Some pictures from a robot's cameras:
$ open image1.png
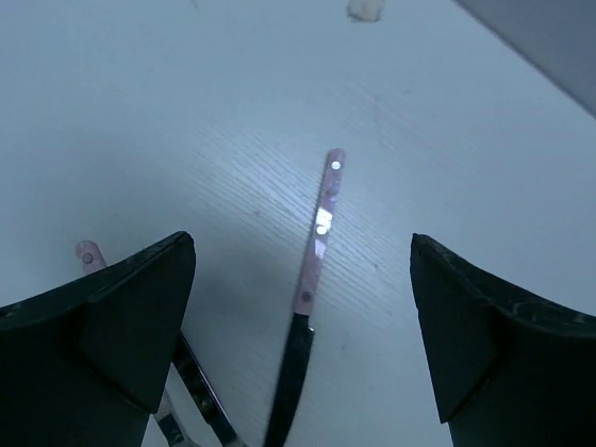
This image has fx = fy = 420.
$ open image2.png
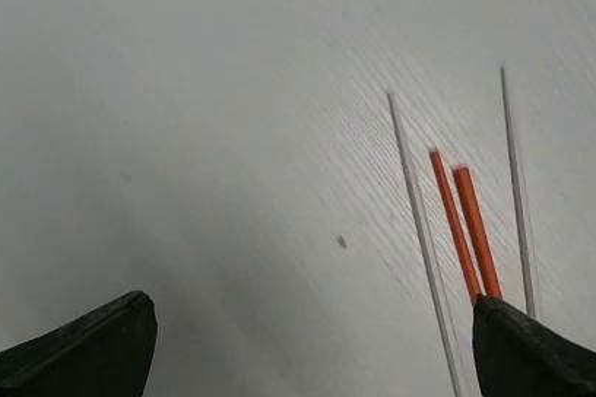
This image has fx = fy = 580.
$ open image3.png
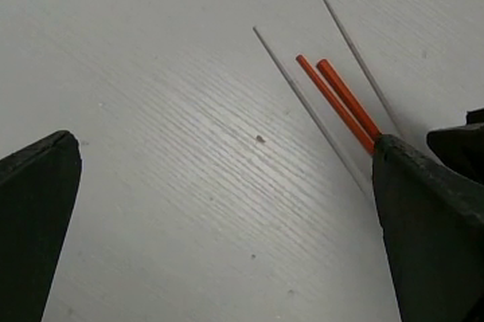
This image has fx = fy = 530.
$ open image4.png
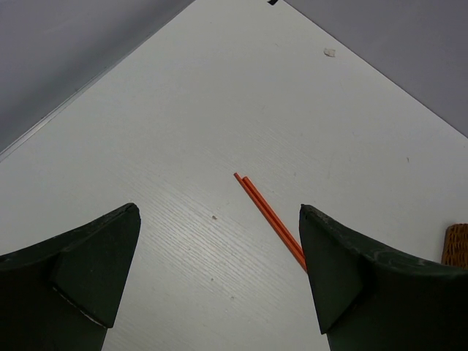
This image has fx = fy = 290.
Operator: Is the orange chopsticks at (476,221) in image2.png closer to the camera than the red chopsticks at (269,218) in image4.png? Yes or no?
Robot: yes
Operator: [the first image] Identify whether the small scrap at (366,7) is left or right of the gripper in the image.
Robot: right
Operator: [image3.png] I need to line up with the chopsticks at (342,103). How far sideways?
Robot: 78 millimetres to the right
